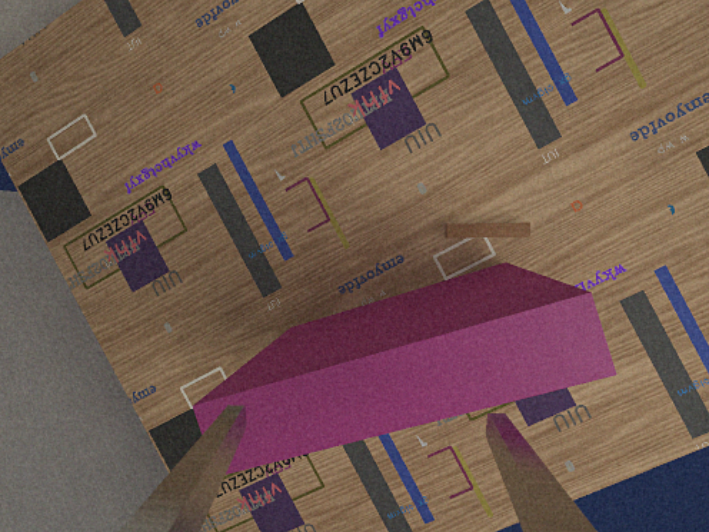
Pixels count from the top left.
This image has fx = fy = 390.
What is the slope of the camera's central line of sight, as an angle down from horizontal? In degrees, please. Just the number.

80

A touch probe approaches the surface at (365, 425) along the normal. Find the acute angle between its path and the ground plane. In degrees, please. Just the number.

90

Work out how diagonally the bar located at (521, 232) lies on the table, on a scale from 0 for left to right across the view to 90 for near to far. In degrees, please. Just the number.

1

